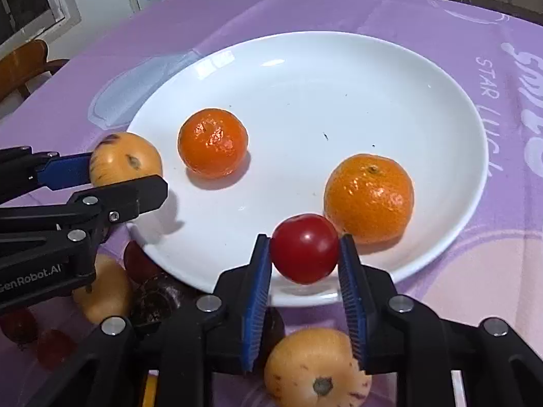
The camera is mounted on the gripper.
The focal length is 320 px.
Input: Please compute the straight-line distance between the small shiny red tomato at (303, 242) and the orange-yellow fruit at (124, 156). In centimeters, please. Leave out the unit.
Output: 10.1
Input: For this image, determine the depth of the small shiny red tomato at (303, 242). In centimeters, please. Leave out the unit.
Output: 11.3
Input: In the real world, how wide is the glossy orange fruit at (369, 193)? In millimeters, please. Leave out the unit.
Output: 47
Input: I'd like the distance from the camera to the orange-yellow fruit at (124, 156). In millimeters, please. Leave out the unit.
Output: 142
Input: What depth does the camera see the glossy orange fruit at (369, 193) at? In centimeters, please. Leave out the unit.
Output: 15.2
